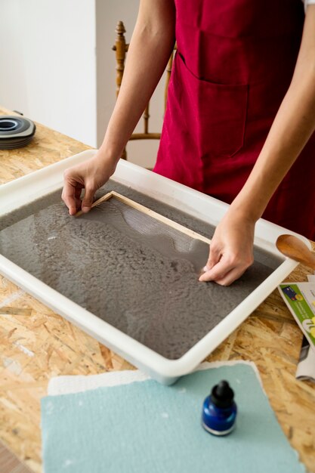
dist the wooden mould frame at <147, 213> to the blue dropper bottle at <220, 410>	44 centimeters
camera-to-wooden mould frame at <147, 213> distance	119 centimeters
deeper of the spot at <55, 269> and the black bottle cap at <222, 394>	the spot at <55, 269>
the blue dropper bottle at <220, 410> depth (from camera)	86 centimeters
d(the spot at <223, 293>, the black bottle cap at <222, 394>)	21 centimeters
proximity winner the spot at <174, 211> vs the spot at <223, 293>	the spot at <223, 293>
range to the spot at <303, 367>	95 centimeters
